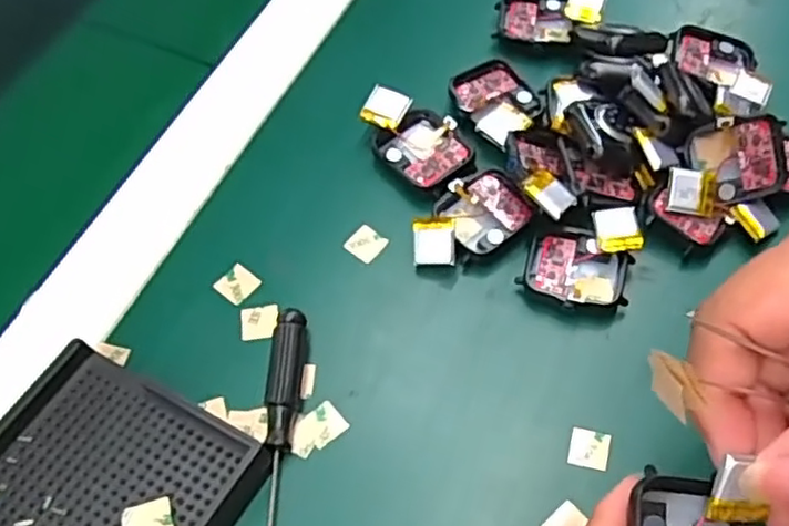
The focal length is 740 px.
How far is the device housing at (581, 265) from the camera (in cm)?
32.9
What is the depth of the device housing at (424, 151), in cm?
35.5
